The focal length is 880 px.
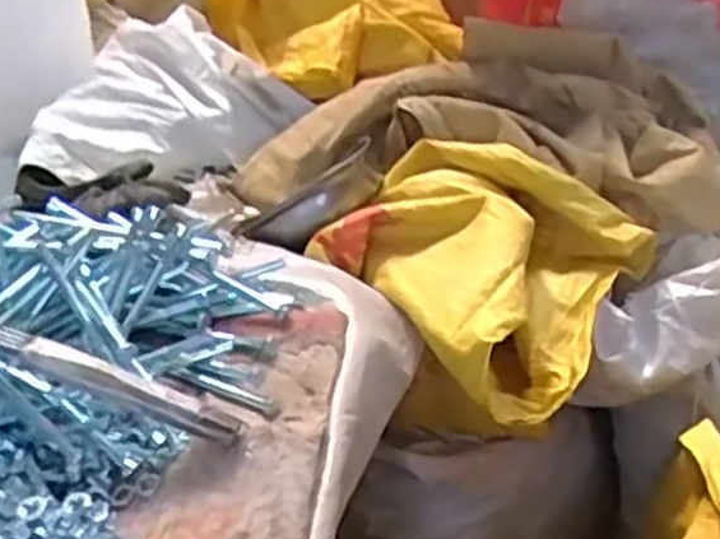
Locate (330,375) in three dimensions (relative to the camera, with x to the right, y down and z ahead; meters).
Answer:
(-0.016, 0.062, 0.526)

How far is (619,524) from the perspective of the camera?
79.4 cm

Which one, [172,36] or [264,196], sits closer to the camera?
[264,196]

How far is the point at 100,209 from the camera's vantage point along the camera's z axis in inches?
24.19

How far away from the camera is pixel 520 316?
57.0 cm

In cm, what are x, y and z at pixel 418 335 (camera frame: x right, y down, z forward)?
(4.1, 4.5, 60.4)

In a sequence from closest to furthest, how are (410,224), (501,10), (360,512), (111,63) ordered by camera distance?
(410,224)
(360,512)
(501,10)
(111,63)

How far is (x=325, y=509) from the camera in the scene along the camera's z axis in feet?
1.512

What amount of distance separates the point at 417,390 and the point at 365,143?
202 millimetres

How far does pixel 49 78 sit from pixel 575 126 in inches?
29.60

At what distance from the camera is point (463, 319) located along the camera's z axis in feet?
1.869

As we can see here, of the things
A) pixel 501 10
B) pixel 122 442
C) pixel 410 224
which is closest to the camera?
pixel 122 442

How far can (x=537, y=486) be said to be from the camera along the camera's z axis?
0.770 meters

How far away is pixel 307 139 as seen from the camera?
79.6cm

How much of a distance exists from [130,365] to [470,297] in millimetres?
213

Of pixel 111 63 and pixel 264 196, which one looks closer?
pixel 264 196

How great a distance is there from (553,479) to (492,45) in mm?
393

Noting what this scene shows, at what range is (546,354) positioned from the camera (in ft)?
2.000

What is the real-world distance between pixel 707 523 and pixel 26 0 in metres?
0.998

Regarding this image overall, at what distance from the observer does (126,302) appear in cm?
57.9

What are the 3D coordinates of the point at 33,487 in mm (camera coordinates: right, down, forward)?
(-169, 115, 490)

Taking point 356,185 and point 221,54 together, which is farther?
point 221,54
